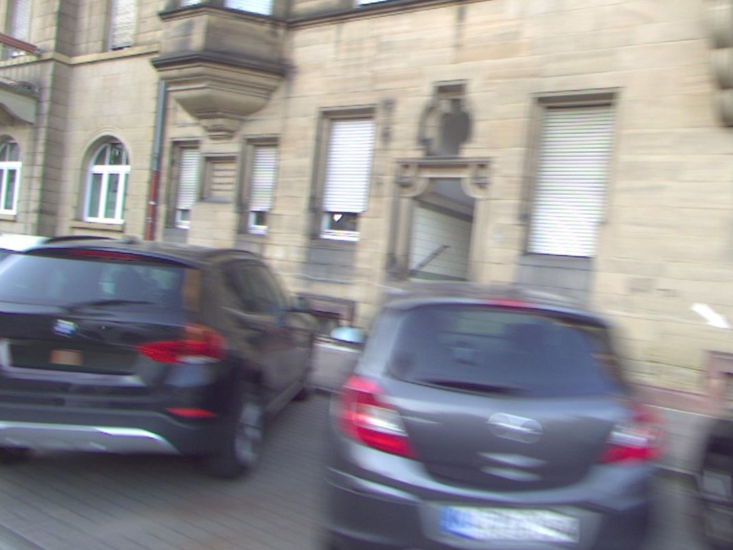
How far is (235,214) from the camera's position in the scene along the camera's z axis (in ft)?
44.5

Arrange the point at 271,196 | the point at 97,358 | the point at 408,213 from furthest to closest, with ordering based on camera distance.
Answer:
the point at 271,196 > the point at 408,213 > the point at 97,358

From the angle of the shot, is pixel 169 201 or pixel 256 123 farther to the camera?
pixel 169 201

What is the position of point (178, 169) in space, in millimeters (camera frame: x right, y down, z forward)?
(-3802, -2086, 15164)

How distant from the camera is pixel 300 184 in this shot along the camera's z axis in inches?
489

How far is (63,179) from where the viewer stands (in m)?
17.9

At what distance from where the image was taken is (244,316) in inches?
197

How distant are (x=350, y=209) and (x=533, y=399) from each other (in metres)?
9.12

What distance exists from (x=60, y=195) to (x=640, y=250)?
1442 cm

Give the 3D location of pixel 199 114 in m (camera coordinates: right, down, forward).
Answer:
(-3.09, -2.92, 13.91)

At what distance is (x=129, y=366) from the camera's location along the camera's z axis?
423 cm

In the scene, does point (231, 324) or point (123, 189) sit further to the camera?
point (123, 189)

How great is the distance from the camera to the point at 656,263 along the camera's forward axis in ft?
26.4

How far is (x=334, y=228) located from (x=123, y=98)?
670 cm

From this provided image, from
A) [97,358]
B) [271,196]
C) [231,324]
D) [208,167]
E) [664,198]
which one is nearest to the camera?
[97,358]

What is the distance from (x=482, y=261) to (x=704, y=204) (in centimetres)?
321

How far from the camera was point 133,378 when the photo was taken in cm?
418

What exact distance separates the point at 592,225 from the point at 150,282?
628cm

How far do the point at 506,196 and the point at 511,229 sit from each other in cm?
50

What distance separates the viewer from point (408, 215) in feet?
35.9

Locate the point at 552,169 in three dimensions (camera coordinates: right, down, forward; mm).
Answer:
(2626, -1444, 9406)

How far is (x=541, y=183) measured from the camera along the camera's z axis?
31.0ft
